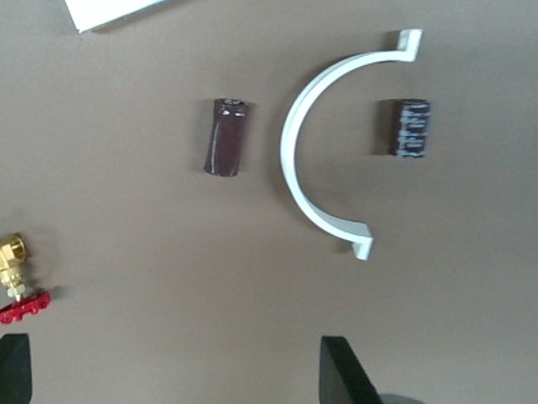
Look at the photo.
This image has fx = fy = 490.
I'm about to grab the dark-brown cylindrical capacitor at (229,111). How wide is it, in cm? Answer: Looks like 2.6 cm.
